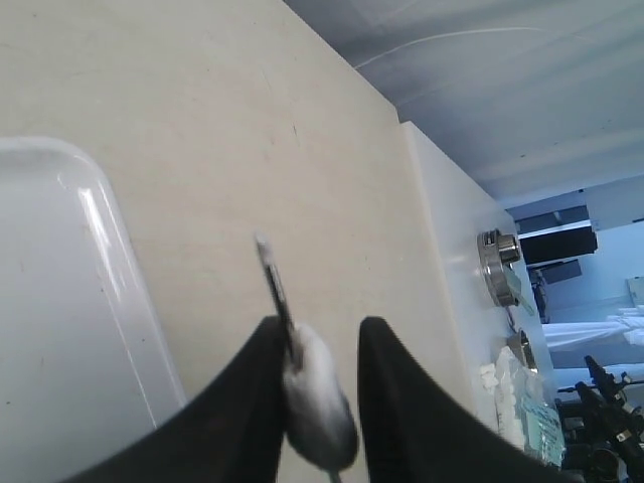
the surface at (532,250) camera distance = 513.0 cm
the surface at (437,48) camera distance = 96.7 cm
the surface at (407,188) distance from viewpoint = 89.8 cm
measured depth of the surface at (578,111) = 137.1 cm
lens-to-surface at (124,20) distance = 33.9 cm
the surface at (175,96) camera distance = 36.7 cm
the surface at (48,201) camera distance = 24.9 cm
the surface at (437,48)–the surface at (175,96) distance = 72.7 cm
